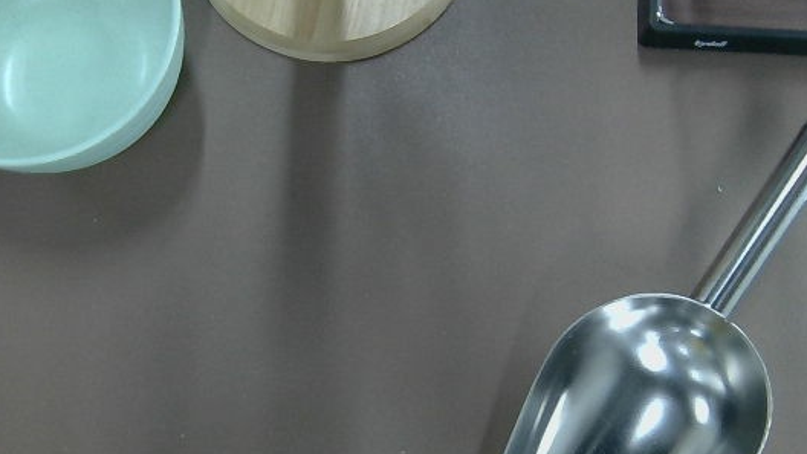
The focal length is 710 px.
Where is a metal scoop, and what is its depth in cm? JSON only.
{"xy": [644, 422], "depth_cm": 31.4}
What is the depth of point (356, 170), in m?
0.353
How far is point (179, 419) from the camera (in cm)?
33.9
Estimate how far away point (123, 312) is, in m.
0.345
